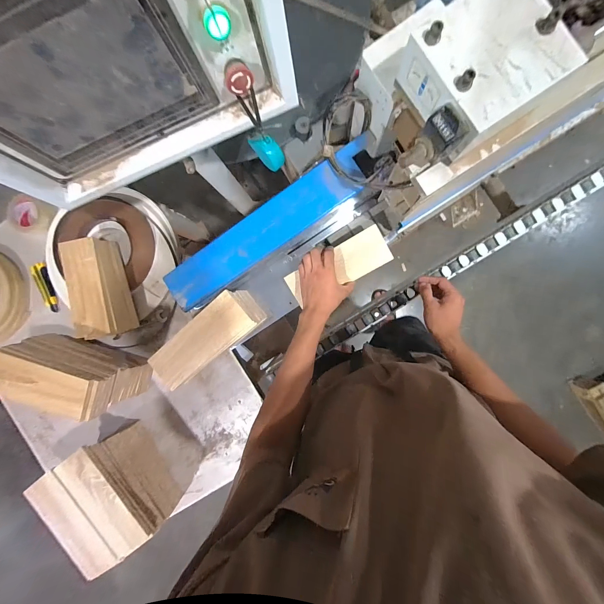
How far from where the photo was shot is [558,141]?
54.12 inches

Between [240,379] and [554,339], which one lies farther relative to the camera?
[554,339]

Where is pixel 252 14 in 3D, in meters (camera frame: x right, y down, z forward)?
(-0.057, -0.334, 0.317)

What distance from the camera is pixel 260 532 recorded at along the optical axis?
10.72 inches

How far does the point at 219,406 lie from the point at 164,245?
1.586 feet

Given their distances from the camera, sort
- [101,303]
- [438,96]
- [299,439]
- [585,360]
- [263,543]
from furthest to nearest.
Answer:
[585,360]
[101,303]
[299,439]
[438,96]
[263,543]

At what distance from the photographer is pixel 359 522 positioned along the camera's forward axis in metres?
0.24

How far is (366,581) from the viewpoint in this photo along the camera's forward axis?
0.20 m

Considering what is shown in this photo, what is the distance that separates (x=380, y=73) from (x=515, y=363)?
1748mm

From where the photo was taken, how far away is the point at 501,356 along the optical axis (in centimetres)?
160.6

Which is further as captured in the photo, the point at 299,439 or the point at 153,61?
the point at 299,439

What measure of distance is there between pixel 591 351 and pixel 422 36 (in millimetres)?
1917

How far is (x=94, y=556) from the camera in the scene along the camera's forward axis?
0.61 m

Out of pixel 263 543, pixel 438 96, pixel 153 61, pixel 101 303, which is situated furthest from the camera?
pixel 101 303

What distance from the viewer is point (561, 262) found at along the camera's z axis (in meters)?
1.47

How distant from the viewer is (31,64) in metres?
0.29

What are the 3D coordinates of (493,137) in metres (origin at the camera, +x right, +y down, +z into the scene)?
(0.295, -0.253, 0.419)

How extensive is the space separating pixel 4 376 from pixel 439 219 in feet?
5.91

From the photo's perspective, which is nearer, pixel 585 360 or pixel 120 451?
pixel 120 451

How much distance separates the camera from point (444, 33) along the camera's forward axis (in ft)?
1.14

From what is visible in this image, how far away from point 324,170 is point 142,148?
0.35 m

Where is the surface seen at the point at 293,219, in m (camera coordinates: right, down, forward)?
(-0.020, -0.187, 0.621)

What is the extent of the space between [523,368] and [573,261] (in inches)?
24.89
